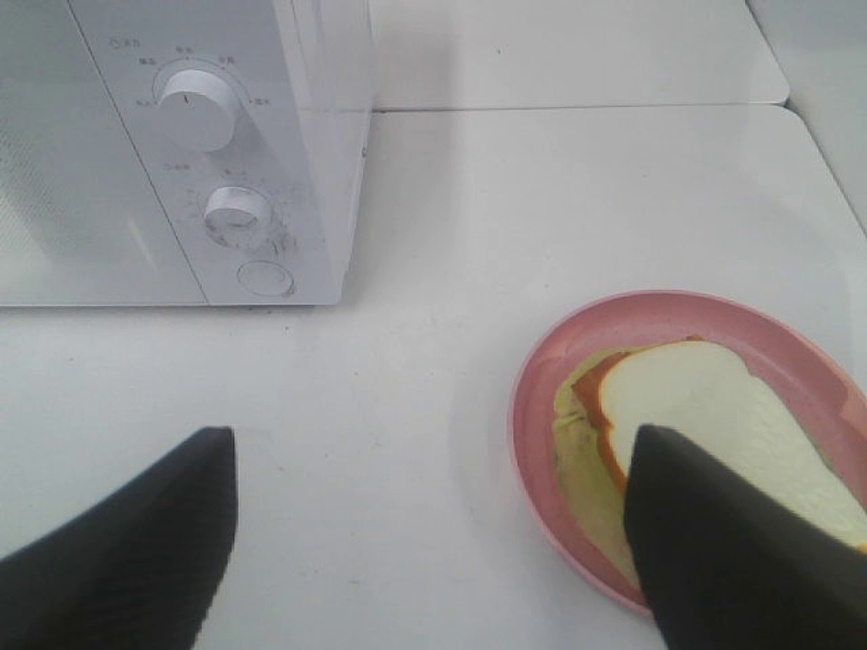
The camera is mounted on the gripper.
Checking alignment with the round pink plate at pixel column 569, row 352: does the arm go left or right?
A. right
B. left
A.
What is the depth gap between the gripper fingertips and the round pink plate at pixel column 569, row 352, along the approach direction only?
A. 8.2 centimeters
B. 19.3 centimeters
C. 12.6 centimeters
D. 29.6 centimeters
D.
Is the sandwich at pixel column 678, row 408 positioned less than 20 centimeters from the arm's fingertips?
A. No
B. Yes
A.
